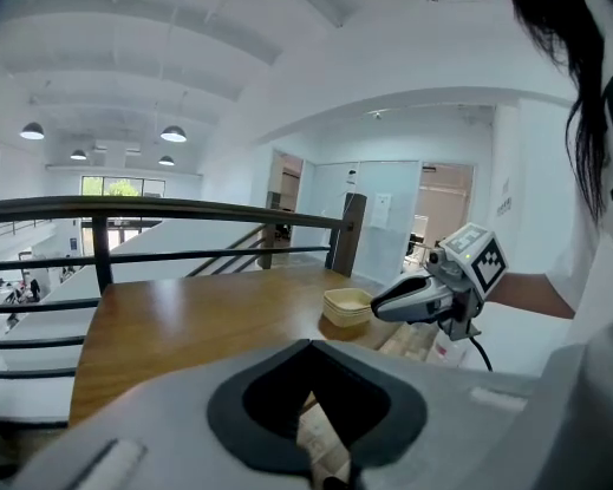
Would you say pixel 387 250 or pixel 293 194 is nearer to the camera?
pixel 387 250

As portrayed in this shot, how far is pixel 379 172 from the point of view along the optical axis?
312.2cm

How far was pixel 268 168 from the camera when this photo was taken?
339.7 cm

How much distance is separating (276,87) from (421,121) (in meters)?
2.440

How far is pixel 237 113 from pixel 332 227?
365.8 cm

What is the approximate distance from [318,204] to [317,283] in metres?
3.560

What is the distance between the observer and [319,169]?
4086mm

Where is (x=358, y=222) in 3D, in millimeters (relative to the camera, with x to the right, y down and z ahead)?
(461, -201, 1535)

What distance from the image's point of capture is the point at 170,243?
1.758 metres

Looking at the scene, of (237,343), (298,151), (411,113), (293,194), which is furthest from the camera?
(293,194)

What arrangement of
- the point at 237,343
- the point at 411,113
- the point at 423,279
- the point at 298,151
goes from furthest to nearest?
1. the point at 298,151
2. the point at 411,113
3. the point at 237,343
4. the point at 423,279

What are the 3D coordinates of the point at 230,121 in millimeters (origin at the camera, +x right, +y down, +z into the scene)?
(-1722, -2843, 3438)

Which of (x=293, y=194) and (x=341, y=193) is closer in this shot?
(x=341, y=193)

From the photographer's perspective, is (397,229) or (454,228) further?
(454,228)

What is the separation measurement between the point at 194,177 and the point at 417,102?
253.27 inches

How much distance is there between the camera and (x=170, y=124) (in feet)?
11.800

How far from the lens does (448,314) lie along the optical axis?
188mm

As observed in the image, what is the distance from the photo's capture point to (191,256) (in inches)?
28.65

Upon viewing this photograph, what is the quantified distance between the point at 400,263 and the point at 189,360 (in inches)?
132.15

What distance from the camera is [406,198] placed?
9.363 feet

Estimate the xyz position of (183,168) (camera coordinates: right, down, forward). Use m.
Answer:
(-4.300, -2.724, 5.283)

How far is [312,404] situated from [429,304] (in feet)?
0.891

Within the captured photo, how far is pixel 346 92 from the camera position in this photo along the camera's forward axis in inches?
56.47
